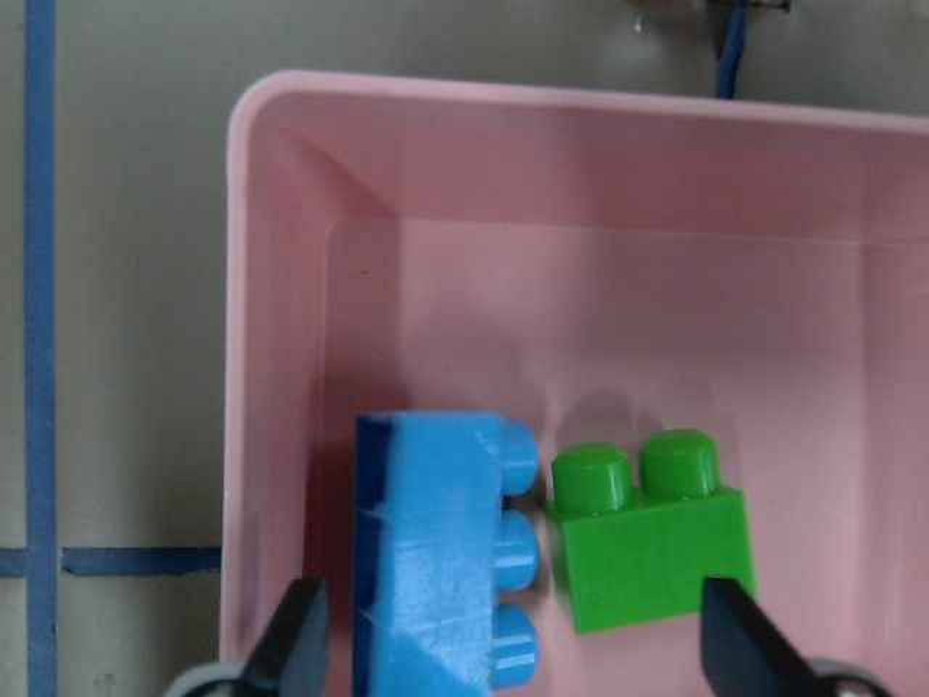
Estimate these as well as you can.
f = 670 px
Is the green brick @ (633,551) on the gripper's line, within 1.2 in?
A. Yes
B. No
B. No
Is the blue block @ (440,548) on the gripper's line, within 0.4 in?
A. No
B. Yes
A. No
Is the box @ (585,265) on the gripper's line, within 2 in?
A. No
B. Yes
A. No
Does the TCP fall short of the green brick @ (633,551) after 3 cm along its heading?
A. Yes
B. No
A. Yes
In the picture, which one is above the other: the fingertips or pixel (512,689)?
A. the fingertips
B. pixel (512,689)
A. the fingertips
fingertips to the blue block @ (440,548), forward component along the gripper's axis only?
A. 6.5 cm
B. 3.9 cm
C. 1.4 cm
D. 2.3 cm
B. 3.9 cm
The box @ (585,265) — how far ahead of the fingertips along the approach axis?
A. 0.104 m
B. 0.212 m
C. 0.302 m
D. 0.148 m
A. 0.104 m
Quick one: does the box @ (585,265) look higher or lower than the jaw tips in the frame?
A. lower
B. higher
B. higher
